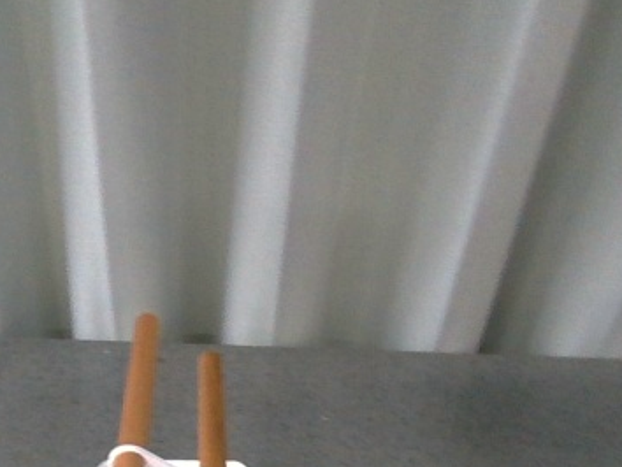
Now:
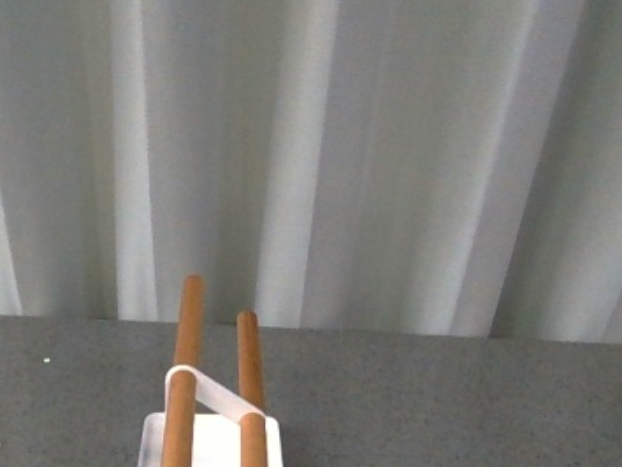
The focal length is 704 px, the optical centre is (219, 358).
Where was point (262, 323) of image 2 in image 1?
[231, 346]
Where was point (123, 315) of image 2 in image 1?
[78, 332]
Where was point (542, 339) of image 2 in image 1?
[535, 355]
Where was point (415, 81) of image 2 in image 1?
[400, 76]
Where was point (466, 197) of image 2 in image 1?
[456, 205]
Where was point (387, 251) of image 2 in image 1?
[368, 262]
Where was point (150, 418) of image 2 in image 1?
out of view
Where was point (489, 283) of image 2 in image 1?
[479, 296]
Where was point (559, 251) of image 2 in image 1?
[555, 261]
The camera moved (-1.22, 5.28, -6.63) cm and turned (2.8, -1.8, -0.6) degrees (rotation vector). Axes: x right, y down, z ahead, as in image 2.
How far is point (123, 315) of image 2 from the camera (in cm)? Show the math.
Same point in image 1: (78, 332)
Lens distortion: small
With the camera's turn undone = (78, 332) rotated by (-2.8, 1.8, 0.6) degrees = (101, 365)
Shift in y = 365 − 315 = 50 px
Pixels from centre = 365 − 358 = 7 px
Depth = (focal length × move down − pixels from centre × move ahead) / shift = (704 × 5.28 − 7 × (-6.63)) / 50 = (3717.12 − (-46.41)) / 50 = 3763.53 / 50 = 75.3 cm
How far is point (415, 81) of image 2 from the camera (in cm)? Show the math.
Same point in image 1: (400, 76)
Lens distortion: small
With the camera's turn undone = (400, 76) rotated by (-2.8, 1.8, 0.6) degrees = (423, 115)
Shift in y = 115 − 81 = 34 px
Pixels from centre = 115 − 358 = -243 px
Depth = (focal length × move down − pixels from centre × move ahead) / shift = (704 × 5.28 − (-243) × (-6.63)) / 34 = (3717.12 − 1611.09) / 34 = 2106.03 / 34 = 61.9 cm
